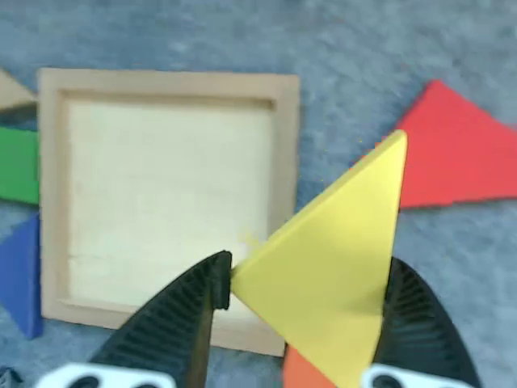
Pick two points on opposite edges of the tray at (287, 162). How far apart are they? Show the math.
Real size ~ 12.1 cm
Edges: (39, 197), (294, 202)
Size in pixels = sqrt((294 - 39)**2 + (202 - 197)**2) = 255 px
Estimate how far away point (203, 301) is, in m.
0.097
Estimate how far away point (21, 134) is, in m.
0.175
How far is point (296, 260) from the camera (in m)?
0.107
